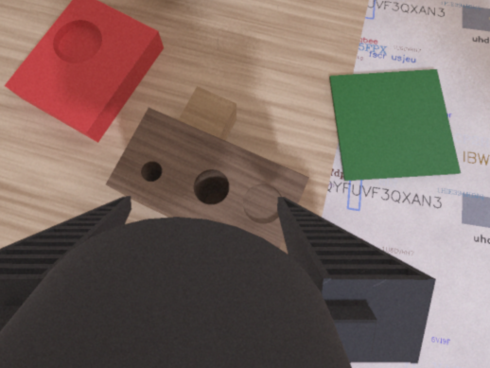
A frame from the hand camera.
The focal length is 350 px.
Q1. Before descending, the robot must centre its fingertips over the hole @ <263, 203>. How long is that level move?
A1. 30 mm

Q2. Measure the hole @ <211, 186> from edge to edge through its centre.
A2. 19 mm

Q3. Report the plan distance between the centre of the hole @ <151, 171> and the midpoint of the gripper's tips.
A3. 37 mm

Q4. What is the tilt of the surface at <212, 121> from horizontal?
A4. 0°

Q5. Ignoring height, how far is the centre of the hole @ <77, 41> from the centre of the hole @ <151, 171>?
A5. 133 mm

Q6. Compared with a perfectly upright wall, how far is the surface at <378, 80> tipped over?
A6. 90°

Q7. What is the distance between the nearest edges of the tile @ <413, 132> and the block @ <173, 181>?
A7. 41 mm

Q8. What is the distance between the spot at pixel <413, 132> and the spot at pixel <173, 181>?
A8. 186 mm

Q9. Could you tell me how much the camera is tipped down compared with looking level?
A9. 78°

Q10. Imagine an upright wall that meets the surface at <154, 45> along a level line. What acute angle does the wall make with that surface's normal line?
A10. 89°

